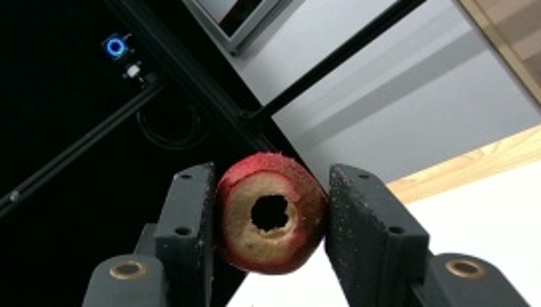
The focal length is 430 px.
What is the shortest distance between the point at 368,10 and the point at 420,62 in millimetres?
244

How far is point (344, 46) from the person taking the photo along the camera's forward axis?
123.7 cm

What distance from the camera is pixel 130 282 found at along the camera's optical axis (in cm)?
6.6

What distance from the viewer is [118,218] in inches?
52.41

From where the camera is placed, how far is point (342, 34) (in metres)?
1.544

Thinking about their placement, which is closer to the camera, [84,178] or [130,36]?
[84,178]

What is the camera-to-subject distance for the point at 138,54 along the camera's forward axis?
1544 millimetres

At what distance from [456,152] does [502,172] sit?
1279 mm

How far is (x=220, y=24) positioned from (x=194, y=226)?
1.742m

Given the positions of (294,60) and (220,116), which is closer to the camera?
(220,116)

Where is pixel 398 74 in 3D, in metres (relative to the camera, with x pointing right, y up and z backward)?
(0.438, 0.270, -1.552)

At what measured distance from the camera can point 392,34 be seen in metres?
1.490

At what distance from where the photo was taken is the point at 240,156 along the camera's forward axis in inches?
64.29

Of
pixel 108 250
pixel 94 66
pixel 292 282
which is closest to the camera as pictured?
pixel 292 282

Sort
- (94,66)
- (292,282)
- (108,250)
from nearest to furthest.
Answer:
1. (292,282)
2. (108,250)
3. (94,66)

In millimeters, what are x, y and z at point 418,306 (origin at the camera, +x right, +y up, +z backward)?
(25, -26, -73)

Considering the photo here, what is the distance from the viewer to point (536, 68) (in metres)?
1.392

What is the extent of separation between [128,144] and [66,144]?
0.199 meters

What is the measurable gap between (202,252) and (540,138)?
411mm

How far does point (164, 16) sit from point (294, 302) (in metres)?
1.401

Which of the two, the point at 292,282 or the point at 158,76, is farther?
the point at 158,76

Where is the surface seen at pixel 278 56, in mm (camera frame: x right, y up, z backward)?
(27, 374, -1714)

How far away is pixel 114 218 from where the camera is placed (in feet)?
4.336
